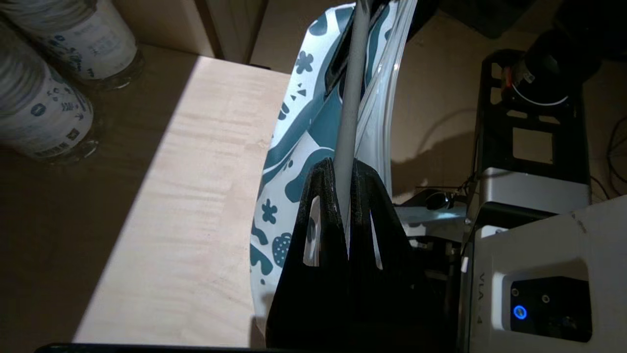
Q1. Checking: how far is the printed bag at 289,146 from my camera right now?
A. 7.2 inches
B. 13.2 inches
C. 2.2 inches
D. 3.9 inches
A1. A.

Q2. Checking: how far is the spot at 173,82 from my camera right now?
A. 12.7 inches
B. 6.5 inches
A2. A.

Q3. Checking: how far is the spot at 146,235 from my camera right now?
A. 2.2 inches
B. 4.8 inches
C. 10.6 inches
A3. C.

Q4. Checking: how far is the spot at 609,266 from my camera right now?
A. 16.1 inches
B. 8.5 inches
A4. B.

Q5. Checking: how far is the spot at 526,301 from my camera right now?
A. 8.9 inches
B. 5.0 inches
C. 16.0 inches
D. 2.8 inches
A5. C.

